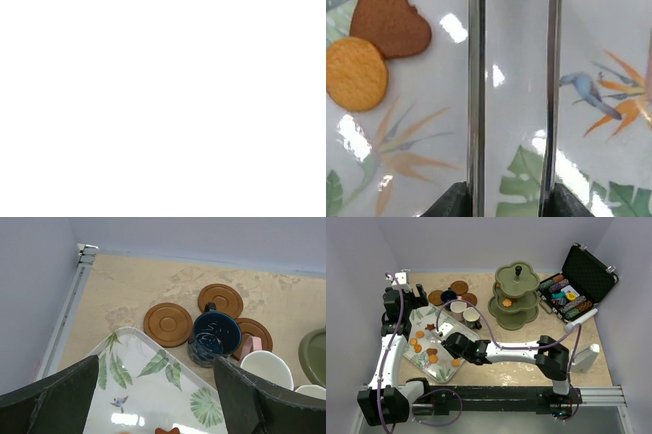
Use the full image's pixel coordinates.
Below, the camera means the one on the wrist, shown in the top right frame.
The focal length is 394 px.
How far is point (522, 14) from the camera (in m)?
0.244
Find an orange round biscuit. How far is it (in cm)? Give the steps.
Location: (354, 73)
Edges: (337, 40), (371, 108)
Span in the image = sqrt((371 - 337)^2 + (108 - 40)^2) = 76 px
Real span ≈ 4.4 cm
Depth = focal length * real span / span in the image = 394 * 4.4 / 76 = 22.8 cm
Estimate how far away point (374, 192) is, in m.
0.237
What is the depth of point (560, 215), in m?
0.111
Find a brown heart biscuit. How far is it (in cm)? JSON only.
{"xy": [392, 14], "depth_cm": 23.1}
